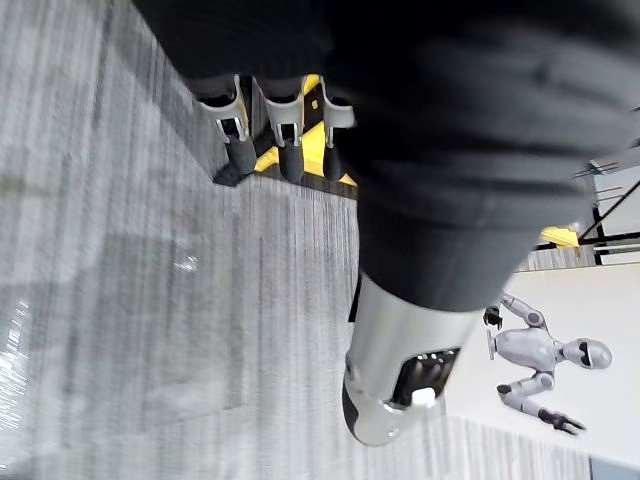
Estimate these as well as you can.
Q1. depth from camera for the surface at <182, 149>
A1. Roughly 576 millimetres

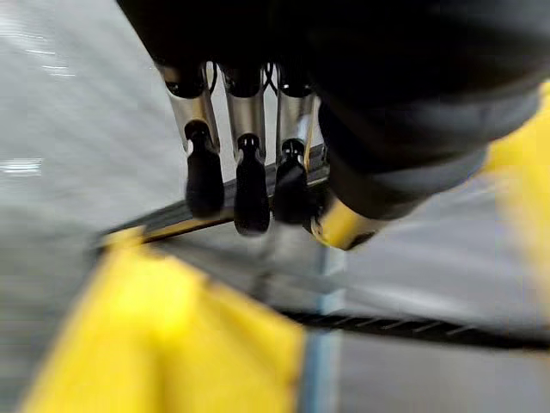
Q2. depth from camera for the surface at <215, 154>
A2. Roughly 92 millimetres

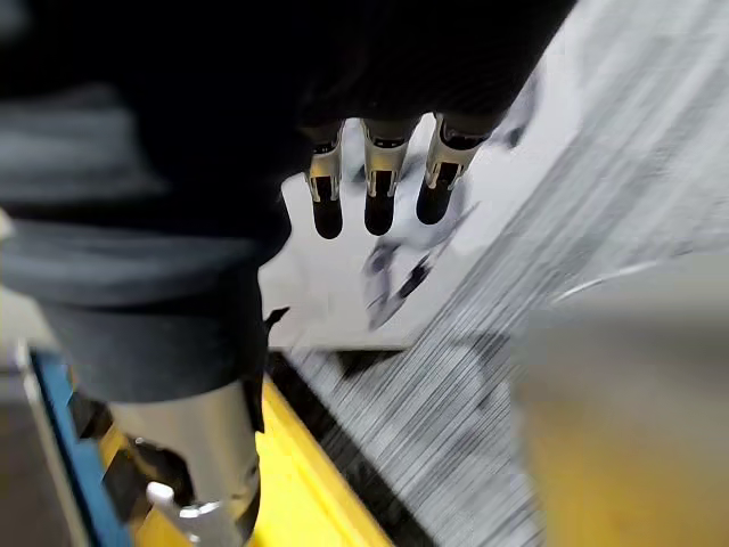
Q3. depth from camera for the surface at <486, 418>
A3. Roughly 534 millimetres

